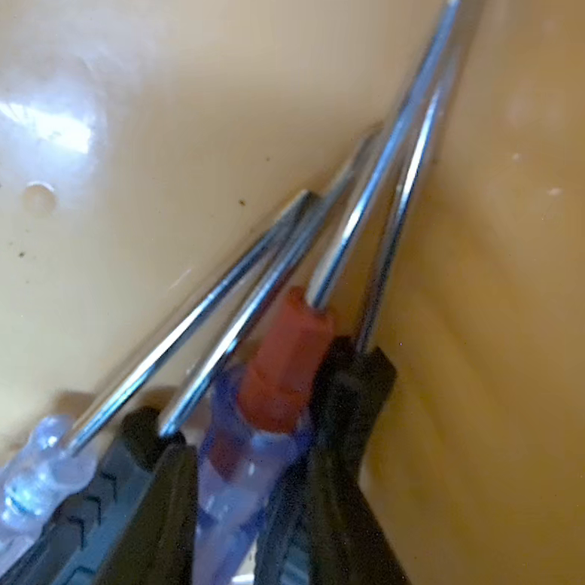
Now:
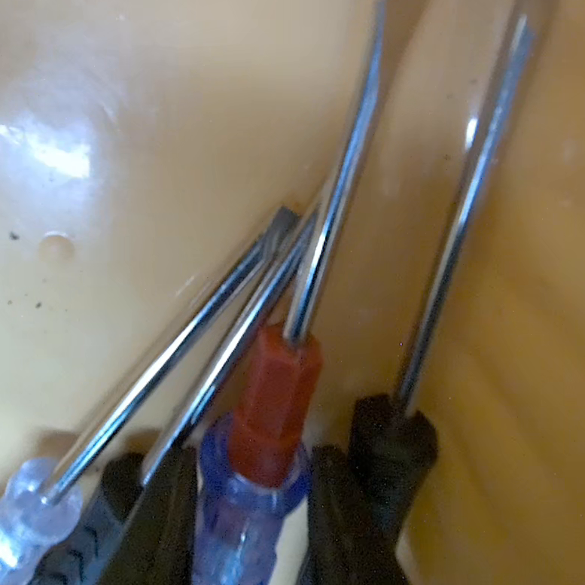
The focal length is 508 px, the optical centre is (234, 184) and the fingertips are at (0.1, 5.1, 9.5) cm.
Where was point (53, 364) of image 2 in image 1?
[37, 314]
